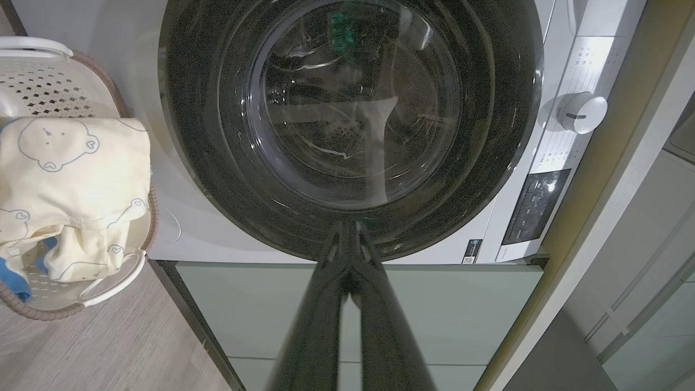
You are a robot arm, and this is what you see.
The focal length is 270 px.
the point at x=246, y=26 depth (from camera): 0.324 m.
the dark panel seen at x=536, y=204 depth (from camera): 0.447 m.
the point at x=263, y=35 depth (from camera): 0.344 m.
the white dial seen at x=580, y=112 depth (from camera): 0.333 m.
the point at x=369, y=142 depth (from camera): 0.435 m.
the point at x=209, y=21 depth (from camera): 0.305 m.
